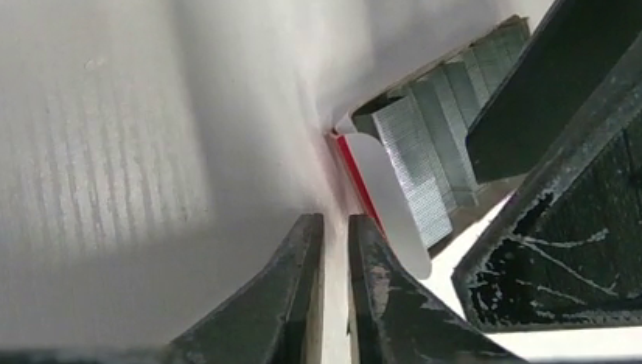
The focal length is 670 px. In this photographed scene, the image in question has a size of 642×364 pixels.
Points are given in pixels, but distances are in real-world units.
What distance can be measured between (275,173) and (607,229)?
75mm

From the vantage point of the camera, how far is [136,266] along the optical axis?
0.132 meters

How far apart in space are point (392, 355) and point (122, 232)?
2.87 inches

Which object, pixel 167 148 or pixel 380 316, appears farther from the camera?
pixel 167 148

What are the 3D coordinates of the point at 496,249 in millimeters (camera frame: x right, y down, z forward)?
(27, 10, 101)

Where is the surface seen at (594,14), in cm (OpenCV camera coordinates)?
(5.6, -3.4, 13.4)

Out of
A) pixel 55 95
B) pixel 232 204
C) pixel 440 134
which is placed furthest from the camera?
pixel 440 134

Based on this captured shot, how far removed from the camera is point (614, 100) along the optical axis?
0.084 meters

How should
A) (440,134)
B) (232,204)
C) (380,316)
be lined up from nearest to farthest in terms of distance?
(380,316) < (232,204) < (440,134)

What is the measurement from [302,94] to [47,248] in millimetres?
63

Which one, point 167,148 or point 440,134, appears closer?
point 167,148

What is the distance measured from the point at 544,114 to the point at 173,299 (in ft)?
0.290

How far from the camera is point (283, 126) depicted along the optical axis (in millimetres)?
150

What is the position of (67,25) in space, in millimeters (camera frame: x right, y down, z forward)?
(-47, -29, 124)

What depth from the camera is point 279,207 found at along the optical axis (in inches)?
5.91

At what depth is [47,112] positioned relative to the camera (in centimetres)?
12.2

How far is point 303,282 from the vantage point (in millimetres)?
104

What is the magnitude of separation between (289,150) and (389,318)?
0.227 ft

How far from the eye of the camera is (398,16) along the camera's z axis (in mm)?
168

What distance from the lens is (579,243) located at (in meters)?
0.096

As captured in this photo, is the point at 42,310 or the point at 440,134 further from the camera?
the point at 440,134

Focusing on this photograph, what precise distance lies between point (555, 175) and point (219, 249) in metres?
0.075

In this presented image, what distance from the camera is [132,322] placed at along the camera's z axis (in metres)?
0.132
